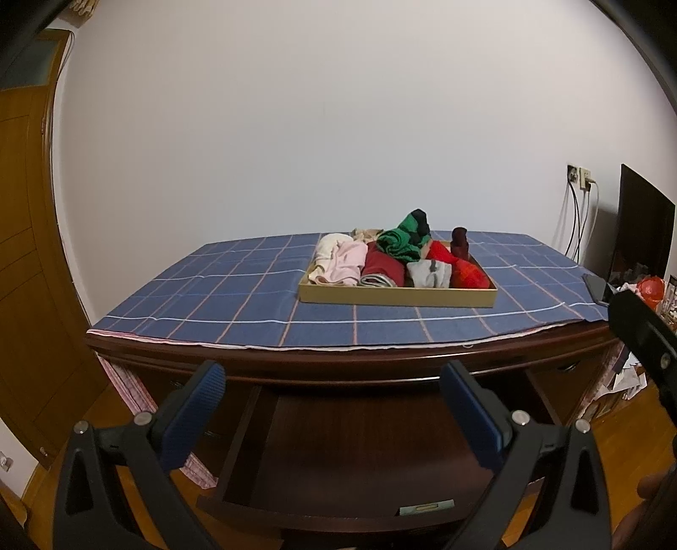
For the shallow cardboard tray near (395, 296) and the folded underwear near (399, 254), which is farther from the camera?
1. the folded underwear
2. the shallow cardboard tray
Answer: 1
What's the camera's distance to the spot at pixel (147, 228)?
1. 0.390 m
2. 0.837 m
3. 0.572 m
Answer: 2
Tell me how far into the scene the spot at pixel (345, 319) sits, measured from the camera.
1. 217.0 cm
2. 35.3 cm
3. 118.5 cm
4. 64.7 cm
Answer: 2
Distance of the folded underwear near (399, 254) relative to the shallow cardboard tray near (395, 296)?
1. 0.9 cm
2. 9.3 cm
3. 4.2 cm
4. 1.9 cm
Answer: 2
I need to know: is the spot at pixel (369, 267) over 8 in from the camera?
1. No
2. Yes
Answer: 2
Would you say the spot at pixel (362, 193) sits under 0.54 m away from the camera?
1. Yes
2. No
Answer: 2
